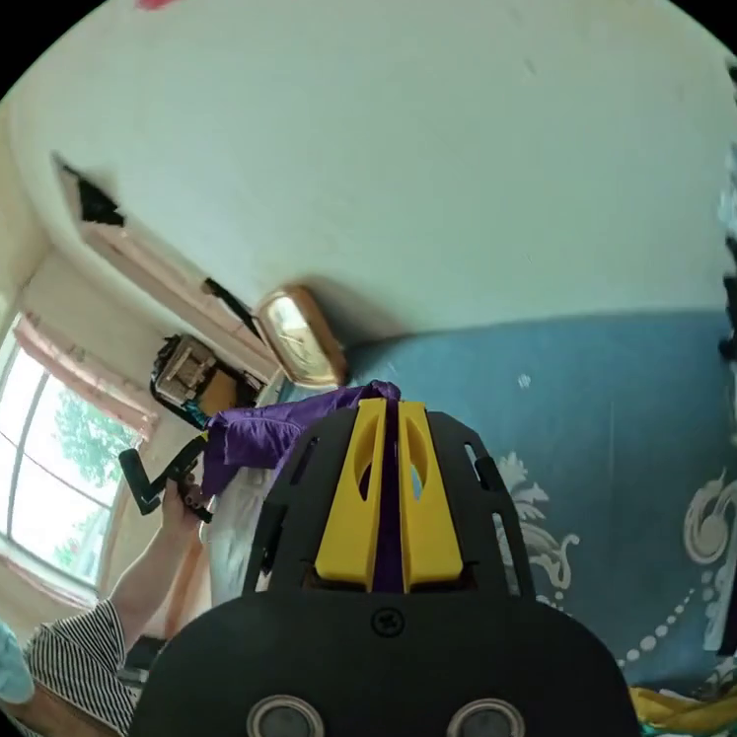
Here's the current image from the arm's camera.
- how far past pixel [567, 584] is pixel [518, 456], depth-wise
A. 172 millimeters
B. 285 millimeters
- A
- Which one's further back, pixel [552, 199] or pixel [229, 293]?
A. pixel [229, 293]
B. pixel [552, 199]
- A
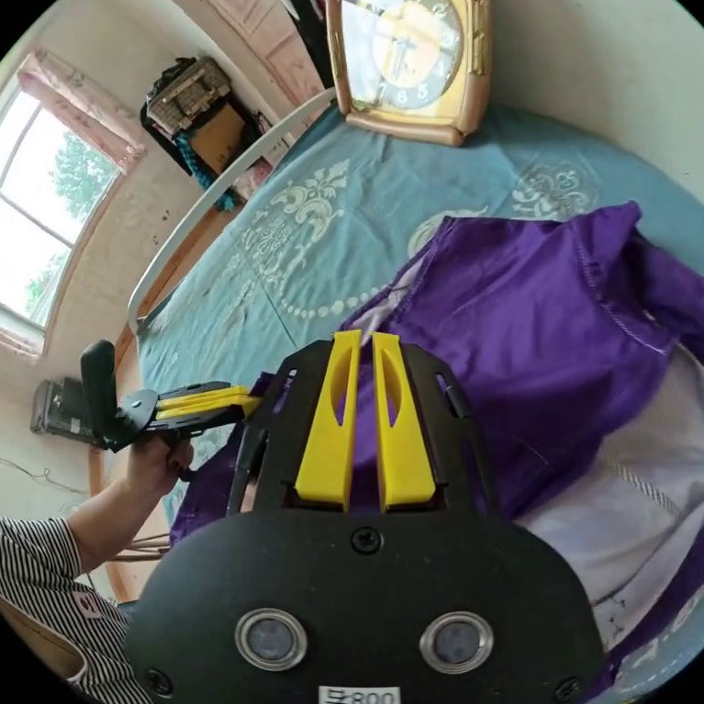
- how far past pixel [575, 370] is pixel [491, 164], depth-wise
A. 128 millimeters
B. 408 millimeters
C. 72 millimeters
D. 229 millimeters
- A
- Which one's further back, pixel [287, 308] or pixel [319, 161]?
A. pixel [319, 161]
B. pixel [287, 308]
- A
